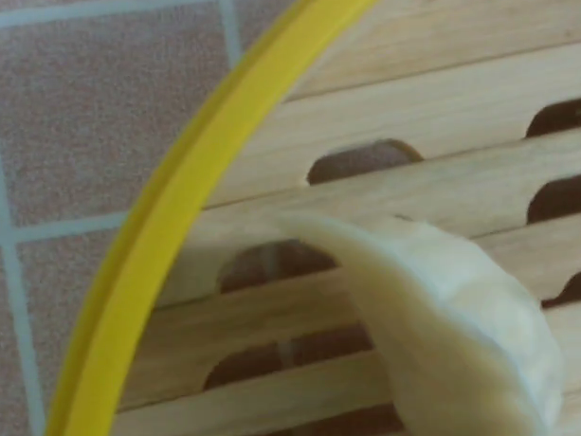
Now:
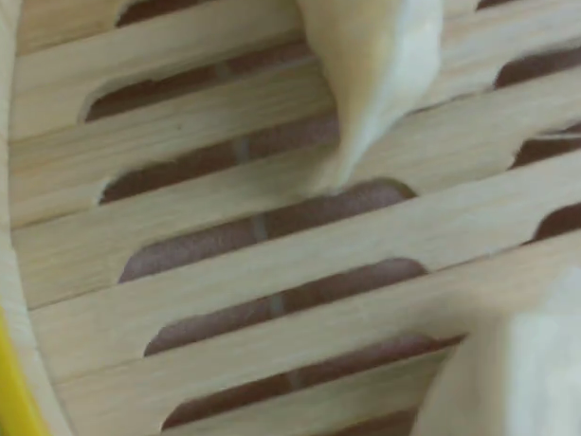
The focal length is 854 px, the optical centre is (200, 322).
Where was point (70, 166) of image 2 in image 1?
out of view
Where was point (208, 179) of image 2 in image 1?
out of view
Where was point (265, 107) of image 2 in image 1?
out of view
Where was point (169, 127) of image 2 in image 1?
out of view
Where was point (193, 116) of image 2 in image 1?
out of view
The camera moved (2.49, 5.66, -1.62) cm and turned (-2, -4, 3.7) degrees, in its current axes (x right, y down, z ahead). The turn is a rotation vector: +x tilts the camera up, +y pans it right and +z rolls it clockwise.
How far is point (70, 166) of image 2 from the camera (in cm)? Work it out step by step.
Same point in image 1: out of view, so can't triangulate
Depth ≈ 14.6 cm
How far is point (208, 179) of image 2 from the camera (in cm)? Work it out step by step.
Same point in image 1: out of view, so can't triangulate
Depth ≈ 14.7 cm
